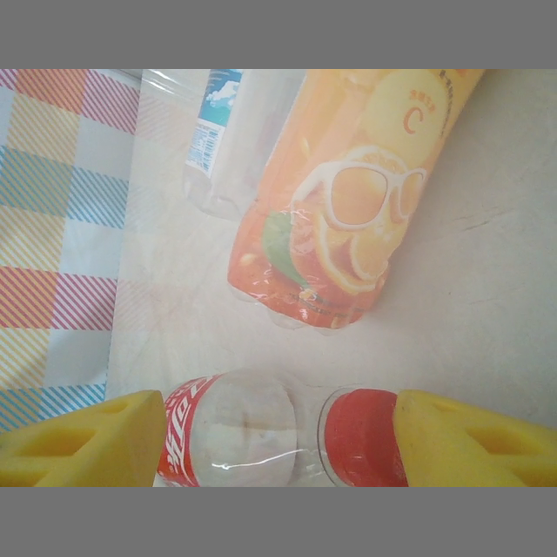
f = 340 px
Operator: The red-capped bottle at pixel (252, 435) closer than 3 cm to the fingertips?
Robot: no
